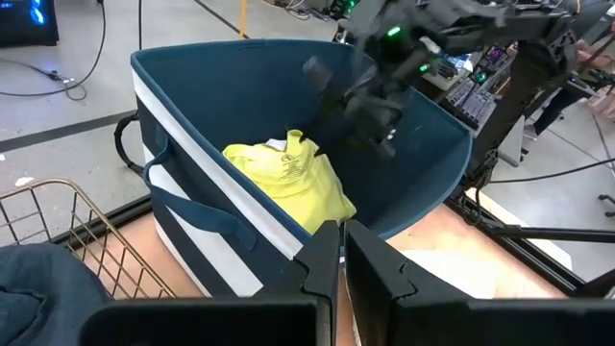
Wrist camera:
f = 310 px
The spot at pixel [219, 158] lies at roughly 23.1cm from the camera.
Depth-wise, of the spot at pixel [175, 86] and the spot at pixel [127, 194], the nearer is the spot at pixel [175, 86].
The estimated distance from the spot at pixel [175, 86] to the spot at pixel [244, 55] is 11.1cm.
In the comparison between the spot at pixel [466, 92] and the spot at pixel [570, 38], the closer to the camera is the spot at pixel [570, 38].
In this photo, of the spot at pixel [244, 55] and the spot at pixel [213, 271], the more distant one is the spot at pixel [244, 55].
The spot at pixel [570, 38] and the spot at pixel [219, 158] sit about 54.9cm from each other.
